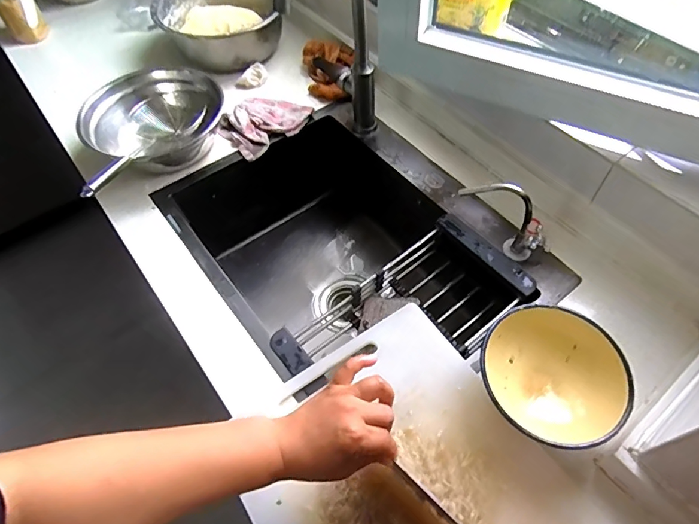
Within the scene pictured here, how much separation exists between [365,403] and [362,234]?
28.23 inches

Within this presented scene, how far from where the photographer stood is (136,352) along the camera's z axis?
5.047 ft

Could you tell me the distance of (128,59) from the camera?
3.471 ft

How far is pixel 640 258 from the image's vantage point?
24.85 inches

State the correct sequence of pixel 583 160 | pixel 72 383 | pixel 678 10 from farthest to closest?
pixel 72 383, pixel 678 10, pixel 583 160

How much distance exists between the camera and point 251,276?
880 mm

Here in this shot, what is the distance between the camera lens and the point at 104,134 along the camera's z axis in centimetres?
77.3

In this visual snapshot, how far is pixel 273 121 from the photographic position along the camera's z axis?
0.811 m

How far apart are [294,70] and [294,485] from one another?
0.780m

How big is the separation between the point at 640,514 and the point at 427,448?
239mm

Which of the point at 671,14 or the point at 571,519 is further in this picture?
the point at 671,14

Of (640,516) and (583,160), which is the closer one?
(640,516)

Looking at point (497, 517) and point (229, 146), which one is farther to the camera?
point (229, 146)

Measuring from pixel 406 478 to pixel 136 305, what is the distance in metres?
1.281

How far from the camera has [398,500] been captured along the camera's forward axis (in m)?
0.472

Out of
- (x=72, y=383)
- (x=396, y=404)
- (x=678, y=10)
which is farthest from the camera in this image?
(x=72, y=383)

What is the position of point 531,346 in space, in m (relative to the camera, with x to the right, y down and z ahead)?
(0.232, 0.108, 0.562)

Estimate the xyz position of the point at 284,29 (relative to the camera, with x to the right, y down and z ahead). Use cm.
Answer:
(-13.1, -47.3, 92.9)

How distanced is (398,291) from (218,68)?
0.566 meters

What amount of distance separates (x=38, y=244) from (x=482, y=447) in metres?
1.621

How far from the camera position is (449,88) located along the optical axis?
0.702 meters

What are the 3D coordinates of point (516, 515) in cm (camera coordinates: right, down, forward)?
(17.8, 27.1, 47.2)

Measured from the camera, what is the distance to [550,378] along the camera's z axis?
1.827 feet
